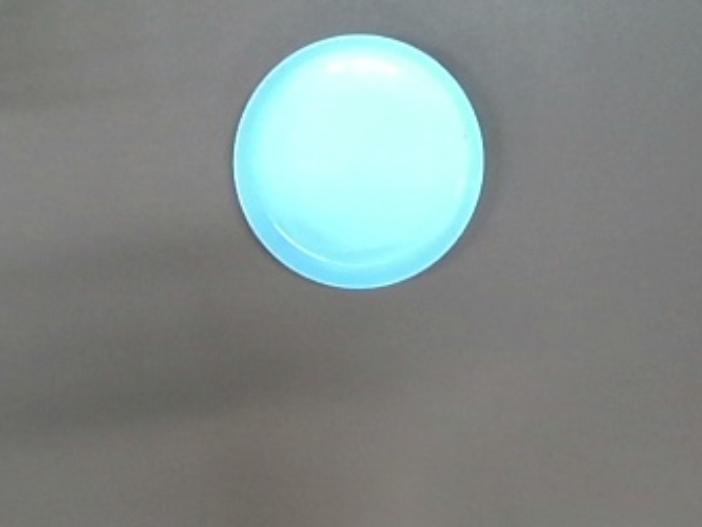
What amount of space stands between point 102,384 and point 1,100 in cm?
23.4

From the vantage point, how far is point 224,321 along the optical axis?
25.85 inches

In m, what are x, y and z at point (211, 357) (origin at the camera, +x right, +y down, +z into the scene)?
(-0.114, 0.078, 0.664)

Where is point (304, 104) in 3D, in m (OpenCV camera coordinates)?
(-0.034, -0.116, 0.617)

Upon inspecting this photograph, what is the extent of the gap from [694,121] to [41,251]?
1.671ft

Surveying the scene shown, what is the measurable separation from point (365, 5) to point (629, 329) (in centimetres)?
32.2

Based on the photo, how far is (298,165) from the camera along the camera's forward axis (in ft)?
2.059

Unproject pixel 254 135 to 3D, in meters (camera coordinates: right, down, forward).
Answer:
(-0.072, -0.093, 0.619)

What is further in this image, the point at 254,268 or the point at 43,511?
the point at 43,511

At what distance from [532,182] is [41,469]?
1.555 feet

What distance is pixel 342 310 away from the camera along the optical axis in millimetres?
654

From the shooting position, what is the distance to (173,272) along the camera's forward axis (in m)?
0.648

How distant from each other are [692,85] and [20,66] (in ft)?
1.621

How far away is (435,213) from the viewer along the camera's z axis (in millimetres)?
633

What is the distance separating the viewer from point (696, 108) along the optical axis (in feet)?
2.020

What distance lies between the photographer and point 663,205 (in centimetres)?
63.2

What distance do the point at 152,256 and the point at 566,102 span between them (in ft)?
1.100

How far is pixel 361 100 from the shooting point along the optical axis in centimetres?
61.7

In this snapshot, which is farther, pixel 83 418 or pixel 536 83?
pixel 83 418

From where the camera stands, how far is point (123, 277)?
65.0 cm
